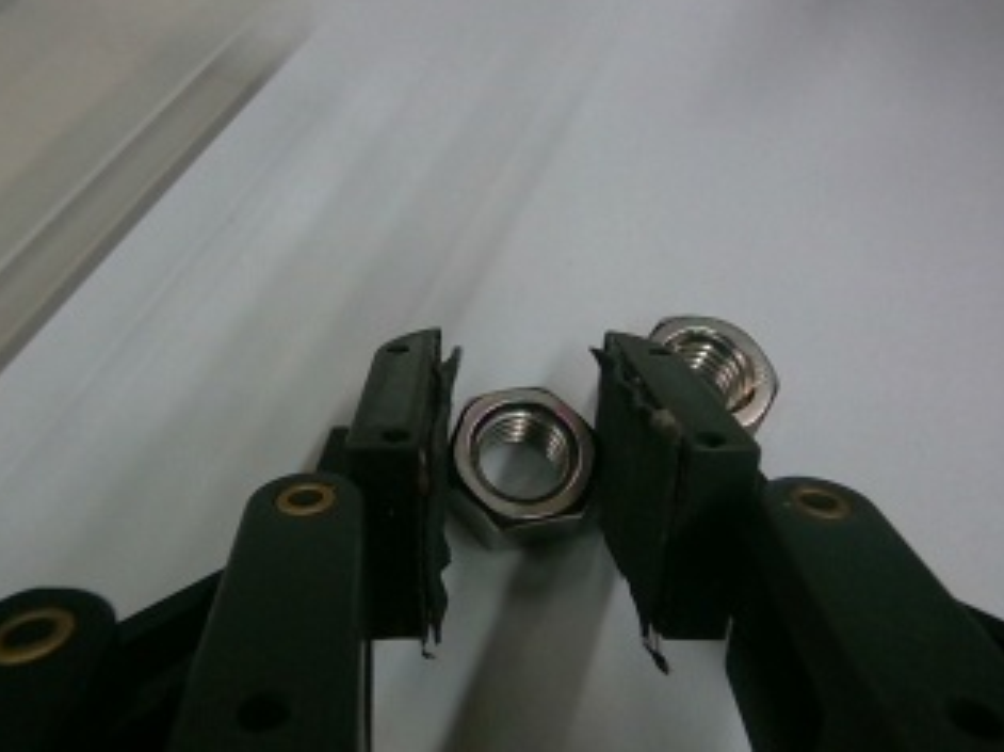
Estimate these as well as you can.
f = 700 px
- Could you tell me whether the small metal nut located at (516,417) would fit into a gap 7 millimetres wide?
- No.
